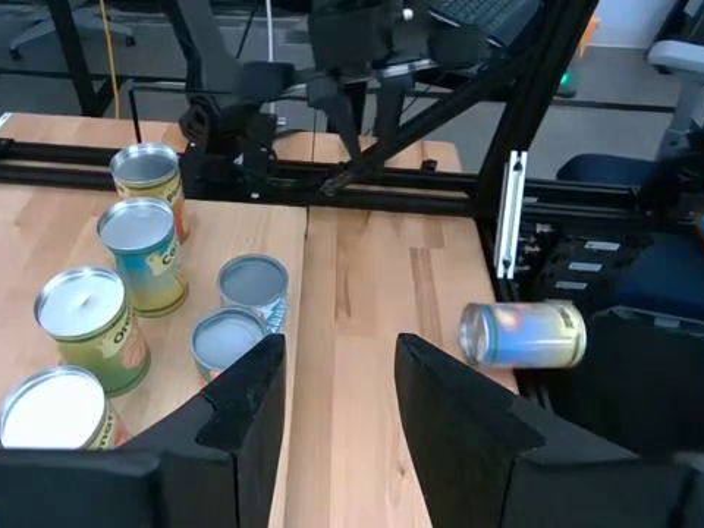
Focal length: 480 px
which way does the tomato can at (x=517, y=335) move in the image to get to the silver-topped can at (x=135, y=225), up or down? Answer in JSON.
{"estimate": "up"}
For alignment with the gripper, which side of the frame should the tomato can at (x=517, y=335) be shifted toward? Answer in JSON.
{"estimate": "left"}
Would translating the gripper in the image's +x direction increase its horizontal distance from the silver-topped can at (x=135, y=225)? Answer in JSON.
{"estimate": true}
